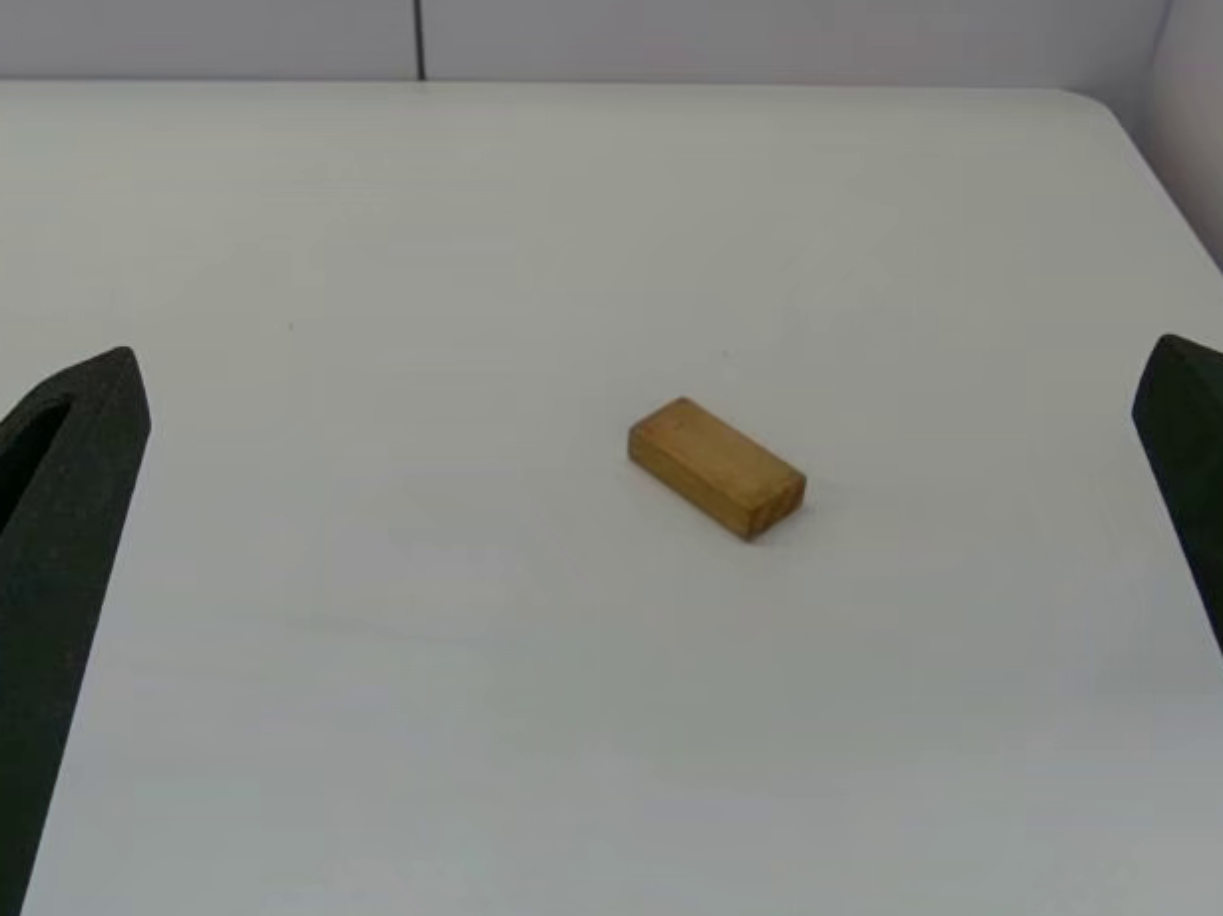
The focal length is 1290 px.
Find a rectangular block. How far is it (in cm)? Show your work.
Location: (716, 466)
Edges: (644, 419), (787, 517)
Apparent span = sqrt((787 - 644)^2 + (517 - 419)^2) = 173 px
Physical span: about 6.2 cm
Distance from the camera = focal length * physical span / apparent span = 1290 * 6.2 / 173 = 46.2 cm
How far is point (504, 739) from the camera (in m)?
0.366
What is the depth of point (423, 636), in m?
0.397
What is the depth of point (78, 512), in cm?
10.7
